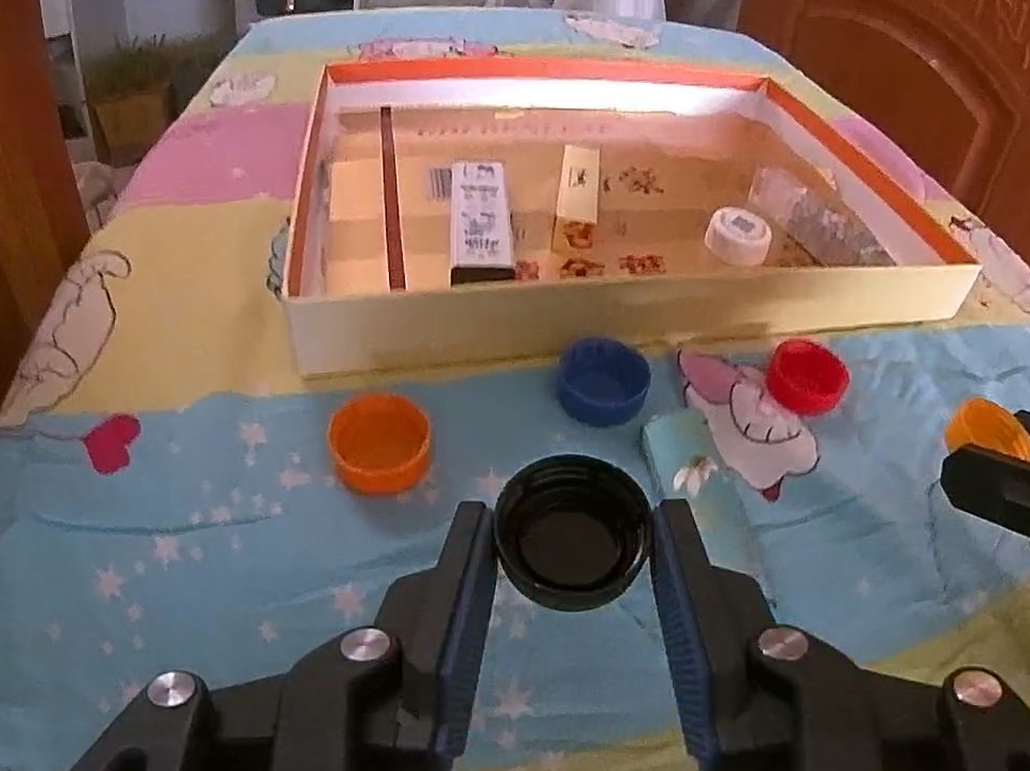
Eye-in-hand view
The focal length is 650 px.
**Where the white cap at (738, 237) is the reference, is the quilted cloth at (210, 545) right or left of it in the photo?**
left

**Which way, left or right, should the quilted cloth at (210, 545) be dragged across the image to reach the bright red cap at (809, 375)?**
right

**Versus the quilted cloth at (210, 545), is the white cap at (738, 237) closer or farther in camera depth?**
farther

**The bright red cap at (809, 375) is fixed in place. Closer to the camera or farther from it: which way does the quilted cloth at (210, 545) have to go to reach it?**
farther

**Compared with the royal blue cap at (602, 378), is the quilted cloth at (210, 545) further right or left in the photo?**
left

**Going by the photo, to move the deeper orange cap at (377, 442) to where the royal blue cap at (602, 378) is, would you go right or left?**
right

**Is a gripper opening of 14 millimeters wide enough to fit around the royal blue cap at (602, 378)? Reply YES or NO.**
NO

